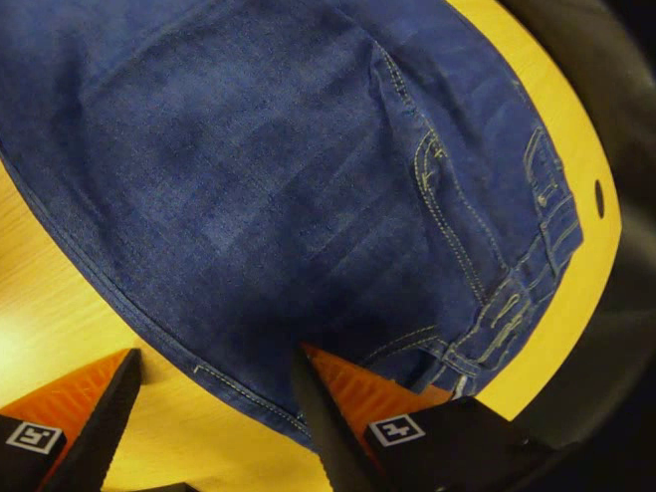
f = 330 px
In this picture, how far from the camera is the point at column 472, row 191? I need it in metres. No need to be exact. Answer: The camera is 0.18 metres from the point at column 472, row 191.
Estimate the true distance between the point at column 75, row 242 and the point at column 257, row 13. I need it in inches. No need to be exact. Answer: Around 6 inches.
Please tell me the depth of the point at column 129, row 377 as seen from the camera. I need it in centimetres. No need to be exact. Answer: The depth is 11 centimetres.
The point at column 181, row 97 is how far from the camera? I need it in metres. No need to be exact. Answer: The point at column 181, row 97 sits about 0.12 metres away.
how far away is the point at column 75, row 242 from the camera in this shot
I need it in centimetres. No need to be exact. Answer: Approximately 10 centimetres.
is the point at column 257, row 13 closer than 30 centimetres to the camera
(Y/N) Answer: Y
